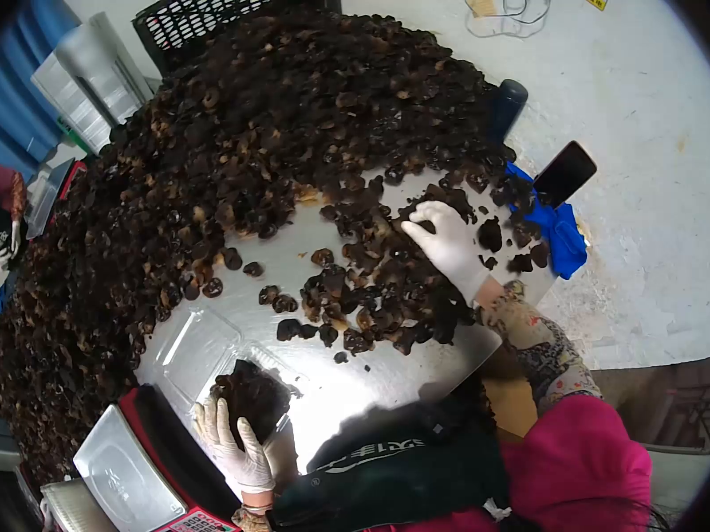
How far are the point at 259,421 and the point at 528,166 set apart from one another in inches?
28.78

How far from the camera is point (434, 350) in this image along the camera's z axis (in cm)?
40.5

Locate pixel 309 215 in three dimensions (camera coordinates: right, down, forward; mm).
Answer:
(-84, -94, 490)

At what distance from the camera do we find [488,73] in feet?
1.344

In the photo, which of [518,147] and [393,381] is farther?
[518,147]

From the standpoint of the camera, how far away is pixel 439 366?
0.397 m

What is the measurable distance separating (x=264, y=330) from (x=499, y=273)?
1.410 feet

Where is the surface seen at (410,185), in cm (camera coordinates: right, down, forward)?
(10.9, -15.6, 50.8)

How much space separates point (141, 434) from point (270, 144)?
57.0 cm

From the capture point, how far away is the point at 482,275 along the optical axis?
12.74 inches

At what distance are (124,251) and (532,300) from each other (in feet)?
2.634

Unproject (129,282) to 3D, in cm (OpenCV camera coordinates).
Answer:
(-45.6, 3.2, 41.0)

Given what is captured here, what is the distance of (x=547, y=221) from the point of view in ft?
1.499

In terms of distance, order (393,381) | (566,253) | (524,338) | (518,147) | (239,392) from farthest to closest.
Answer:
(518,147) → (566,253) → (393,381) → (239,392) → (524,338)

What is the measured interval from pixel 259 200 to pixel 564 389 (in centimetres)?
55.9

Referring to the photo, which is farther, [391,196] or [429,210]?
[391,196]

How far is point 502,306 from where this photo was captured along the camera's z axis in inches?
11.70

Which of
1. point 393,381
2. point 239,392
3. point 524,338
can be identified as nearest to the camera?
point 524,338

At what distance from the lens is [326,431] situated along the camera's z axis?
1.253 feet

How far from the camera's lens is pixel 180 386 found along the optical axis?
0.384 metres

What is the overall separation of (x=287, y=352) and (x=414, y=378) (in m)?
0.204

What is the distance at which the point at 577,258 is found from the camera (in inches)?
16.56
